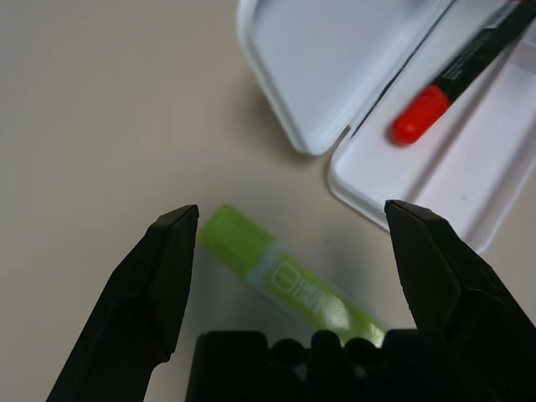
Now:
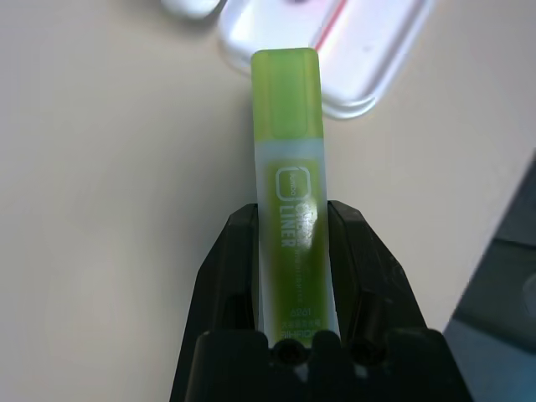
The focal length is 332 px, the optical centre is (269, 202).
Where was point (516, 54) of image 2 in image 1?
out of view
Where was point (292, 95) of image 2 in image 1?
hidden
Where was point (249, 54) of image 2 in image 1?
[352, 188]
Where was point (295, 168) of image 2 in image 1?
hidden
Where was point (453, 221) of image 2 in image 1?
out of view
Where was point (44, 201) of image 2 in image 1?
hidden
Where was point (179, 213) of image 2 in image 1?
hidden
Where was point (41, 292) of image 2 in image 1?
out of view
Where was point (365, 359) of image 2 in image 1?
on the gripper
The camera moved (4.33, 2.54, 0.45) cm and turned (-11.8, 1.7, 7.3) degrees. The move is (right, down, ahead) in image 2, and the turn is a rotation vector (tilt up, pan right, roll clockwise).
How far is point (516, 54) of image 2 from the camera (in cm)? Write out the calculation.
In image 1: out of view, so can't triangulate
Depth by eye ≈ 15.9 cm
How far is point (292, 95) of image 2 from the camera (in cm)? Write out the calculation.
In image 1: hidden, so can't triangulate
Depth by eye ≈ 11.1 cm
